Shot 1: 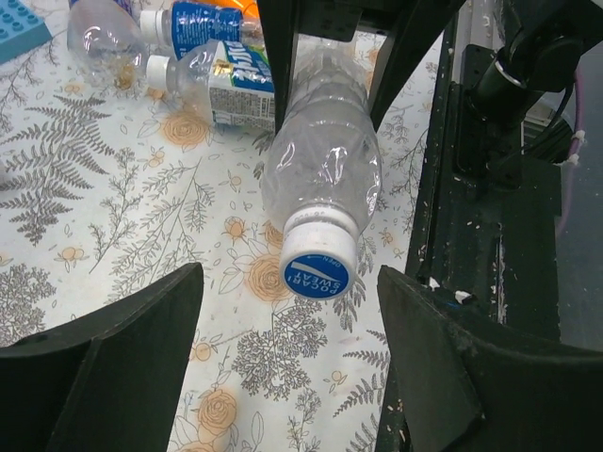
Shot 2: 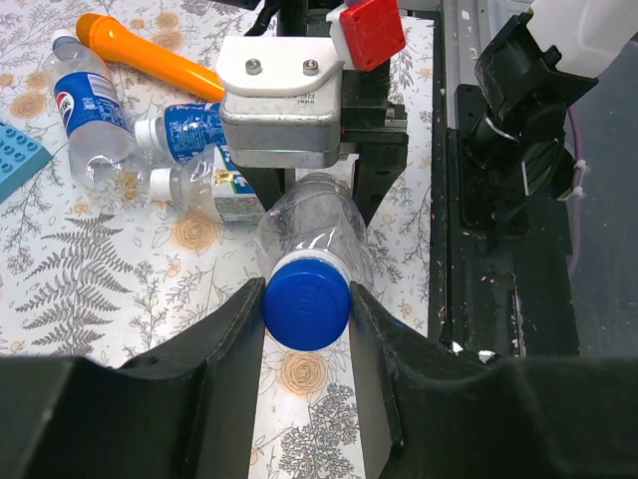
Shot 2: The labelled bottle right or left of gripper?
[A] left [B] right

[A]

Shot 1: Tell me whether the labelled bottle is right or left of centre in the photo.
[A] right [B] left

[B]

